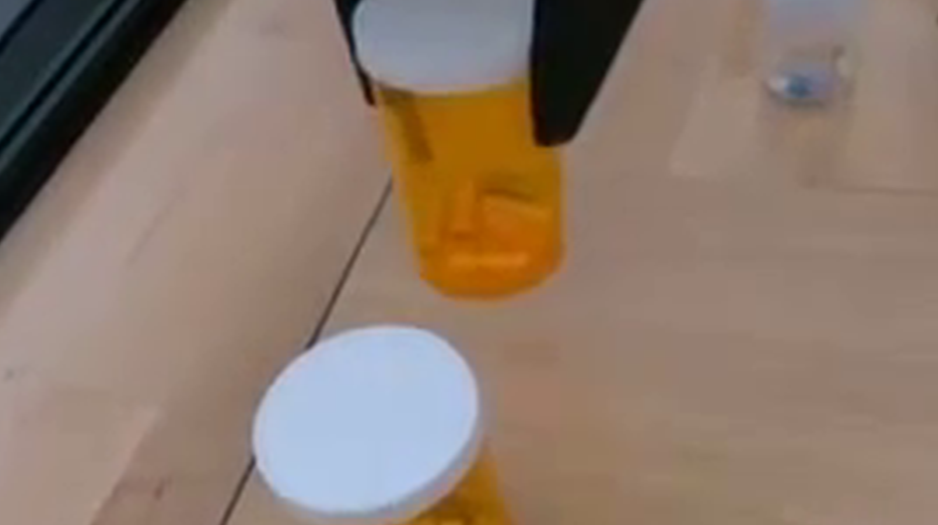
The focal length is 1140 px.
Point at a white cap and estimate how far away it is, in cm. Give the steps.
Location: (369, 418)
Edges: (253, 445), (482, 412)
Size in pixels = sqrt((482 - 253)^2 + (445 - 412)^2) = 231 px
True size ≈ 4.5 cm
Distance from the camera = focal length * true size / size in pixels = 1140 * 4.5 / 231 = 22.2 cm
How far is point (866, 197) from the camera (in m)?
0.32
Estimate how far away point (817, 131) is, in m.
0.40
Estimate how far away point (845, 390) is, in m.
0.28
